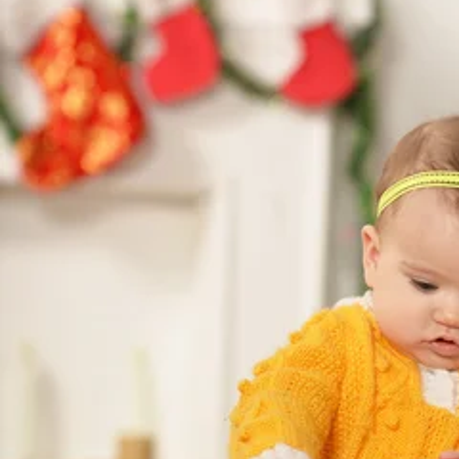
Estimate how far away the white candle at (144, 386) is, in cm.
367.1
